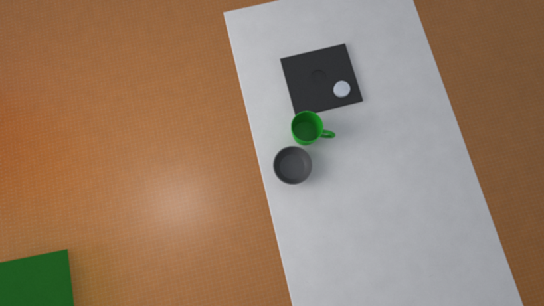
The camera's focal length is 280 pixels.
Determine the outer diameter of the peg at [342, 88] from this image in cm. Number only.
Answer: 4.2
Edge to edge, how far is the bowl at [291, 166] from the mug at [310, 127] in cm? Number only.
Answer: 1.0
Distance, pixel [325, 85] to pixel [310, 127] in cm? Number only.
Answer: 12.5
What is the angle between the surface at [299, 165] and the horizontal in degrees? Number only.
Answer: 0
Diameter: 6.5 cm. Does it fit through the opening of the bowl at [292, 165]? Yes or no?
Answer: Yes.
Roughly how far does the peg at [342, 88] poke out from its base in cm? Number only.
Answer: 1.1
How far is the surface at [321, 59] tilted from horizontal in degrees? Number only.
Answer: 0
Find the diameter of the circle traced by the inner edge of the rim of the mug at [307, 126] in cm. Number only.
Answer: 7.5
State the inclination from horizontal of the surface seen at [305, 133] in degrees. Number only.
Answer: 0
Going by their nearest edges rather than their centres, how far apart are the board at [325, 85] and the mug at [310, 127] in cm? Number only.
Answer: 1.5
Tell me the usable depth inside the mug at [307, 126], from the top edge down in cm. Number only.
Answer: 6.5
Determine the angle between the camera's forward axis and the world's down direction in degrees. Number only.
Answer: 11
